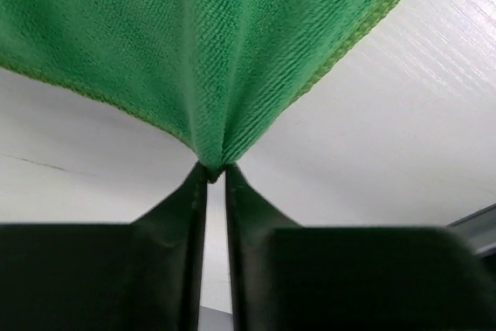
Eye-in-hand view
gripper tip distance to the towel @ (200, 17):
6.7cm
